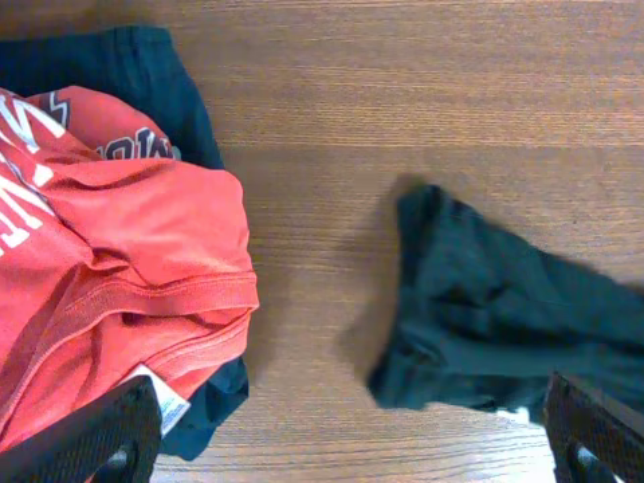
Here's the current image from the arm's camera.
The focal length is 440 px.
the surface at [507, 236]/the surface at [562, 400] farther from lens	the surface at [507, 236]
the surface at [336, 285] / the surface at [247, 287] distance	10 centimeters
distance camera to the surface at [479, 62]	35 centimeters
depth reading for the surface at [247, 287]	28 centimeters
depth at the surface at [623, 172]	34 centimeters
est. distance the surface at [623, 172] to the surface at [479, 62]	15 centimeters
